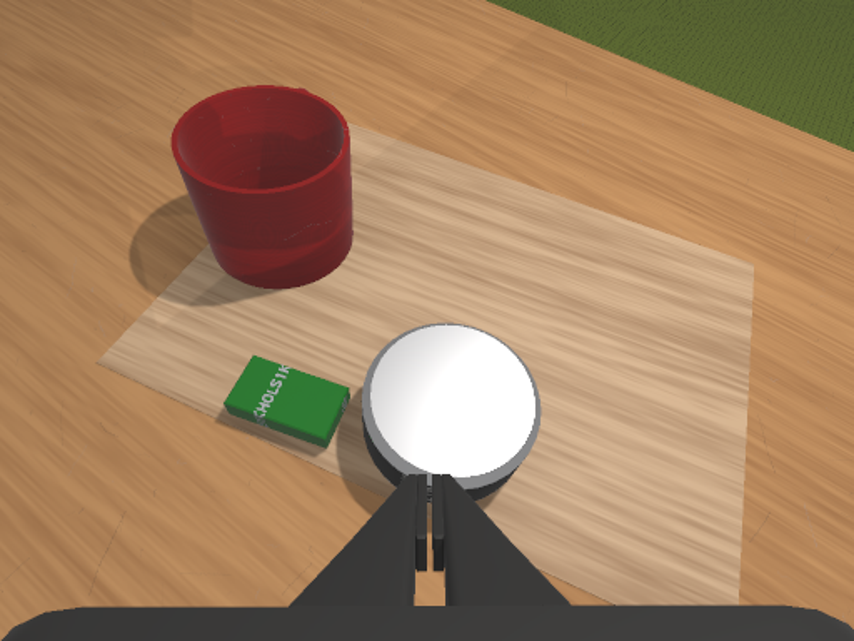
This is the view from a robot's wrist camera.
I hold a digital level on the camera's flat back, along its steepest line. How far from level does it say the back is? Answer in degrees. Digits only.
34
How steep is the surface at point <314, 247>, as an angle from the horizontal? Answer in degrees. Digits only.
89
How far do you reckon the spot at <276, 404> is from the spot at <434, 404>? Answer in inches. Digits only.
3
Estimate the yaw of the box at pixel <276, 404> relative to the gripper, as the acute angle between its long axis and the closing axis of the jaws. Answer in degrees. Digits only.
18
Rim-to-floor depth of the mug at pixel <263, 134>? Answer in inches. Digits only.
3
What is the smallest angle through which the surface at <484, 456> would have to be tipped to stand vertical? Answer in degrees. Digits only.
90
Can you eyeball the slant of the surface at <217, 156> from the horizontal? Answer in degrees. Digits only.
90
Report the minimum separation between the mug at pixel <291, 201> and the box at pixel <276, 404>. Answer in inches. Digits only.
2
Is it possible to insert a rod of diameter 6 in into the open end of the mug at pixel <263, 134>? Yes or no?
no
